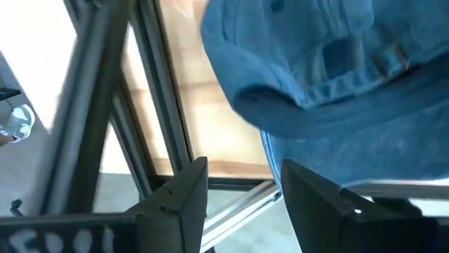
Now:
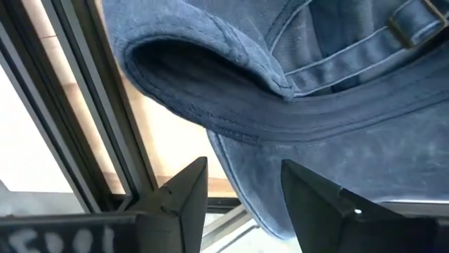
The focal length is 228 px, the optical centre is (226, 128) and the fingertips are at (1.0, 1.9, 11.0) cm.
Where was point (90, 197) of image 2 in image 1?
[144, 176]
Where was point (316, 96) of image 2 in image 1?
[323, 106]
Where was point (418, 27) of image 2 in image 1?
[391, 65]
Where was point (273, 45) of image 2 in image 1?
[295, 70]
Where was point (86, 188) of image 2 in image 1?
[142, 170]
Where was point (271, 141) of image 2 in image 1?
[294, 137]
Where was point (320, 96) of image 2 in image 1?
[326, 106]
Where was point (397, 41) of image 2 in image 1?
[378, 71]
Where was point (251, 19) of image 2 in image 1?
[283, 56]
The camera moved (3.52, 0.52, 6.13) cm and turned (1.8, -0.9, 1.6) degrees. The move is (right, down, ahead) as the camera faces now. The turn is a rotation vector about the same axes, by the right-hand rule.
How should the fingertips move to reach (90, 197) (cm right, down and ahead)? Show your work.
In image 1: (144, 176)
Lens distortion: small
Corrected for the turn = (144, 176) rotated by (-1.8, 0.9, -1.6) degrees = (149, 185)
Shift in x = 149 - 90 = 59 px
Pixels from centre = 149 - 226 = -77 px
Depth = (focal length · move right - pixels from centre · move ahead) / shift = (228 · 3.52 - (-77) · 6.13) / 59 = (802.56 - (-472.01)) / 59 = 1274.57 / 59 = 21.6 cm
Right of the camera ≈ -13.0 cm
Down from the camera ≈ 6.6 cm
From the fingertips = (right, down, depth) - fingertips = (-13.0, 6.6, 21.6) - (1.0, 1.9, 11.0) = (-14.0, 4.7, 10.6) cm
Between the fingers? no
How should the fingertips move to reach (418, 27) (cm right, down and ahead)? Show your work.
In image 1: (391, 65)
Lens distortion: small
Corrected for the turn = (391, 65) rotated by (-1.8, 0.9, -1.6) degrees = (393, 67)
Shift in y = 67 - 27 = 40 px
Pixels from centre = 67 - 128 = -61 px
Depth = (focal length · move down - pixels from centre · move ahead) / shift = (228 · 0.52 - (-61) · 6.13) / 40 = (118.56 - (-373.93)) / 40 = 492.49 / 40 = 12.3 cm
Right of the camera ≈ 10.5 cm
Down from the camera ≈ -5.5 cm
From the fingertips = (right, down, depth) - fingertips = (10.5, -5.5, 12.3) - (1.0, 1.9, 11.0) = (9.5, -7.4, 1.3) cm
Between the fingers? no
